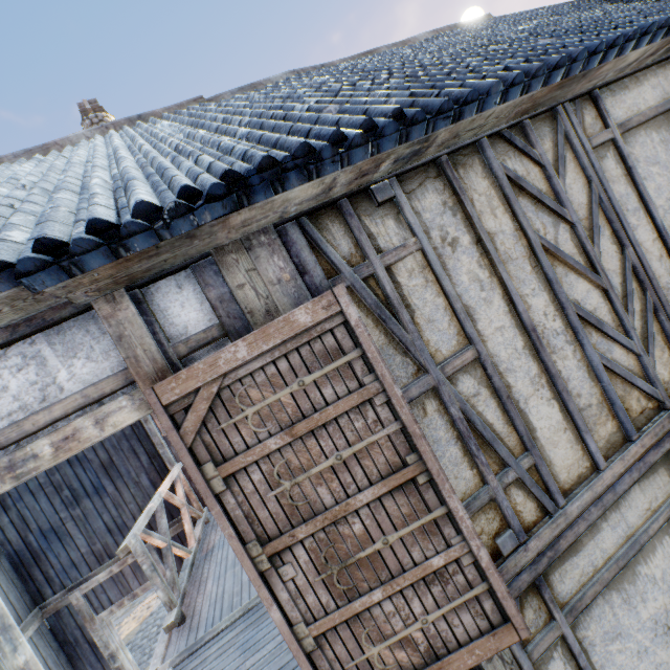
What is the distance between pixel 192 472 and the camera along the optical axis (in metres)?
1.78

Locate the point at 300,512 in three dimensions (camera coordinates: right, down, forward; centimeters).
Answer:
(-18, 96, 180)

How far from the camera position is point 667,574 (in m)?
2.70

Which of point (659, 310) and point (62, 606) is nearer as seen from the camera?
point (659, 310)

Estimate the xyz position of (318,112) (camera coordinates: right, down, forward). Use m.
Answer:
(-0.11, -1.49, 2.25)

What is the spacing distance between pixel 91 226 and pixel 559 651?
3852mm

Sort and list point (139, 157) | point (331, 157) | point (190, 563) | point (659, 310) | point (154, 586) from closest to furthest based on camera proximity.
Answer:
point (331, 157), point (139, 157), point (659, 310), point (154, 586), point (190, 563)

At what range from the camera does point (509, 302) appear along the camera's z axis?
8.40 ft

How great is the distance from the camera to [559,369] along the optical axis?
2.62 m

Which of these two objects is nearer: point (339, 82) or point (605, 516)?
point (605, 516)

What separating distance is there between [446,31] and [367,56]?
1.64 meters

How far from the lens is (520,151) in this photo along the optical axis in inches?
107

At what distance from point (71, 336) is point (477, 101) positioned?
102 inches

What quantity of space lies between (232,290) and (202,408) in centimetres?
72

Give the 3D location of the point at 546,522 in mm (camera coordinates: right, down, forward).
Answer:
(1528, 1354, 2414)

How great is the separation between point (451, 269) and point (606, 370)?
159cm

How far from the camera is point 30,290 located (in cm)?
131

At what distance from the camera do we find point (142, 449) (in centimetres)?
683

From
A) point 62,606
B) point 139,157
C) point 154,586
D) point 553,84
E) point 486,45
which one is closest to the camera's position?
point 553,84

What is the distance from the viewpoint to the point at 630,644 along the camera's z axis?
2547mm

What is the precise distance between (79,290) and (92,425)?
74 cm

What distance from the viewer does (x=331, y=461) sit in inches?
70.8

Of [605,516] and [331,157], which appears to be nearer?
[331,157]
